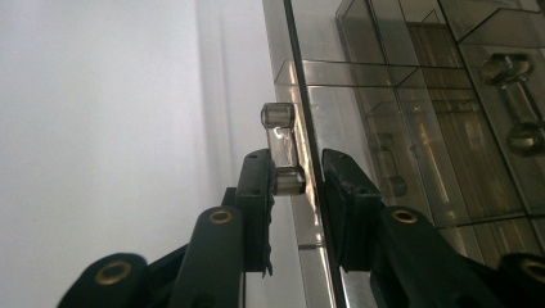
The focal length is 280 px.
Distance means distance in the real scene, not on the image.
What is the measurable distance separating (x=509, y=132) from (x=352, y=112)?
0.092 metres

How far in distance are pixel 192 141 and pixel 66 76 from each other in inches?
2.90

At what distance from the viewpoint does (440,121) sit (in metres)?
0.123

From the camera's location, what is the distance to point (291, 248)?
0.469 ft

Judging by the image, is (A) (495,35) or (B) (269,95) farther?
(B) (269,95)

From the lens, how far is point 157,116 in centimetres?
14.9

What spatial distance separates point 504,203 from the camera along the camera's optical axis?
101 millimetres

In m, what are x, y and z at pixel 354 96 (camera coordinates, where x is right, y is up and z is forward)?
(0.054, 0.038, 0.184)

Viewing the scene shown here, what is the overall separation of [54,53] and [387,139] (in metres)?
0.185

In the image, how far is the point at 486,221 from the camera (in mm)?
100

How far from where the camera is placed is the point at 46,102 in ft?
0.455

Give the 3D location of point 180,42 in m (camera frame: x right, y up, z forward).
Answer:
(-0.055, 0.067, 0.167)

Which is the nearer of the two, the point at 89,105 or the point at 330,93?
the point at 89,105

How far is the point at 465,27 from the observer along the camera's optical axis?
0.359 ft

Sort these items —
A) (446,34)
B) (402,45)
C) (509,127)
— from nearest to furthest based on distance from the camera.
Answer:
(509,127) < (446,34) < (402,45)

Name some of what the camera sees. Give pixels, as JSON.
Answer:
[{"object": "handle", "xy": [280, 144]}]

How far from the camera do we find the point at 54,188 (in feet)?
0.417

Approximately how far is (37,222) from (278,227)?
10.9 cm
